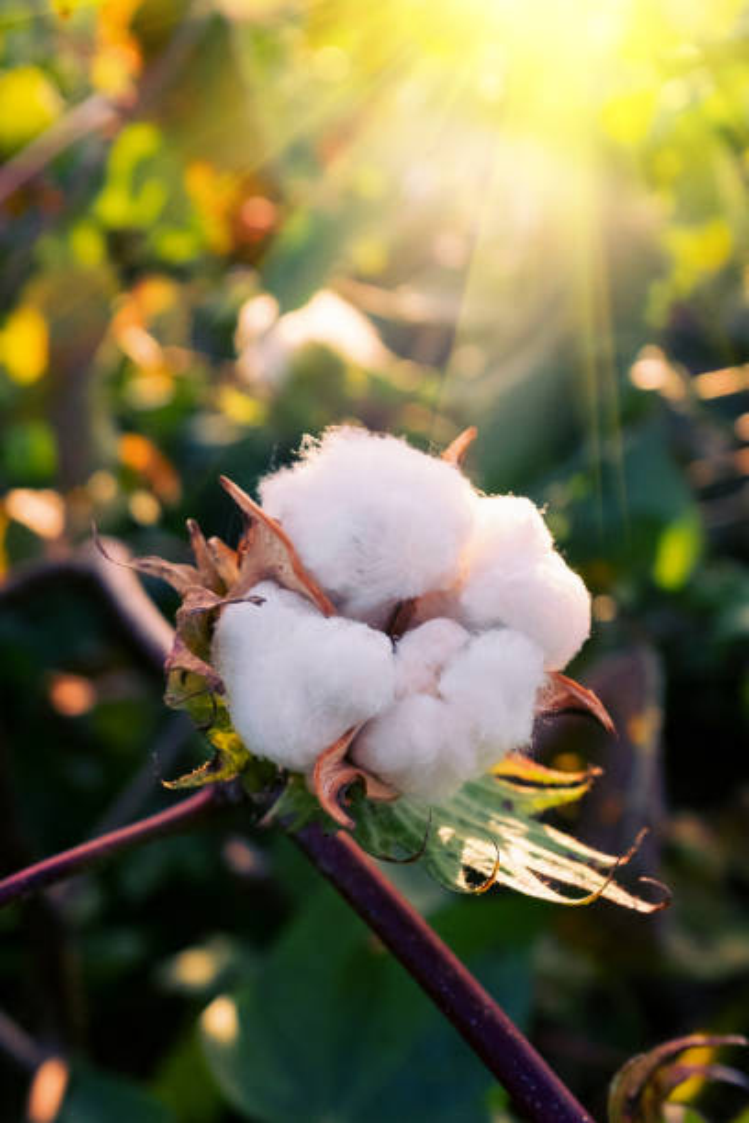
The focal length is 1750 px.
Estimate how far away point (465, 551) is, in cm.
32.2
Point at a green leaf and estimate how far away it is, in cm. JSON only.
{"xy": [498, 841], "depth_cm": 32.1}
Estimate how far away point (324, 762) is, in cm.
29.7
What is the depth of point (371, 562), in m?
0.308
